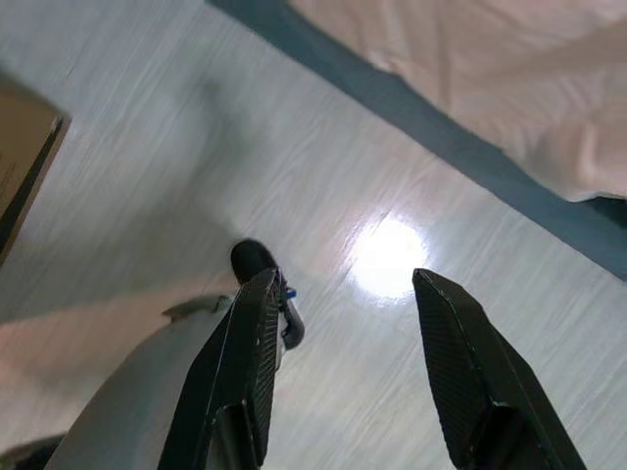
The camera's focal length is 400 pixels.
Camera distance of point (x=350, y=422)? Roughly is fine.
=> ~67 centimeters
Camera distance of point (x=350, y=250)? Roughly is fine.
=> ~65 centimeters
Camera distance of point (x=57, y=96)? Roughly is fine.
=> ~60 centimeters
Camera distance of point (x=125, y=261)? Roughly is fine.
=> ~63 centimeters
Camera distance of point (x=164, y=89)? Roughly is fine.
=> ~61 centimeters
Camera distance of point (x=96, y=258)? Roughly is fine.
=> ~63 centimeters
